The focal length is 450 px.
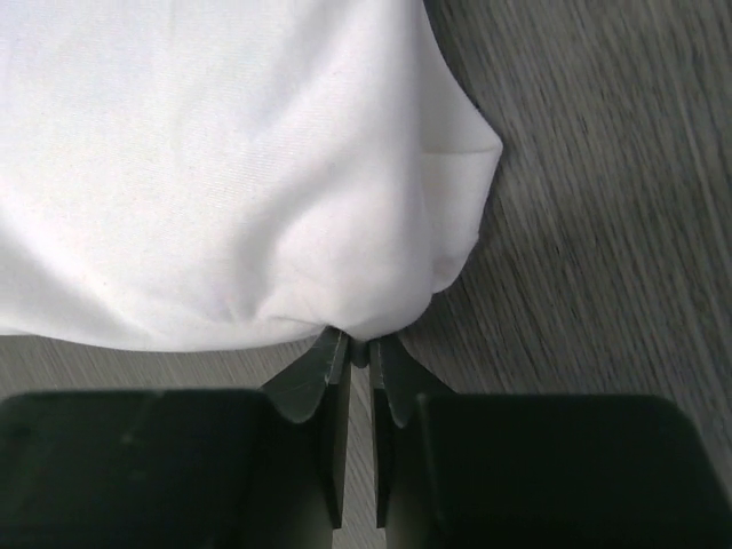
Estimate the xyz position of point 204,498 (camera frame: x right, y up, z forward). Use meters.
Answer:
(-0.012, -0.016, 0.031)

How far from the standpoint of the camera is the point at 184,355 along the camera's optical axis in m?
0.192

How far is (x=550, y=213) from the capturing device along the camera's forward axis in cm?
12.7

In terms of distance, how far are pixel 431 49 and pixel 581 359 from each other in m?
0.100

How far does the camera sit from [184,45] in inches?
5.31

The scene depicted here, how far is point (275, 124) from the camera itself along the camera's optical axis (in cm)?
13.0

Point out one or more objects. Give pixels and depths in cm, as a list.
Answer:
- white t-shirt (205, 172): 14.2 cm

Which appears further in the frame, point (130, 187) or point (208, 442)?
point (130, 187)

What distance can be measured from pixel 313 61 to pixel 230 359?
0.392 ft

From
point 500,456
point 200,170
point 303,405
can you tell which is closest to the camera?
point 500,456

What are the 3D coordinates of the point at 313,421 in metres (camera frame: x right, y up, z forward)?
(-0.008, -0.021, 0.063)

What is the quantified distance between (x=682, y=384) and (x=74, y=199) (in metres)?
0.212

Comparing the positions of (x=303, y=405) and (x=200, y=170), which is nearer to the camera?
(x=303, y=405)

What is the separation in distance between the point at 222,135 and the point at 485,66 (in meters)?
0.080

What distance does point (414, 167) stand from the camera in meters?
0.126

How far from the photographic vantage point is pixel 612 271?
0.411 ft

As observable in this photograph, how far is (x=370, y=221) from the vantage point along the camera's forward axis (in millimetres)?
129

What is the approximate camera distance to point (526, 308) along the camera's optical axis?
13.6 cm
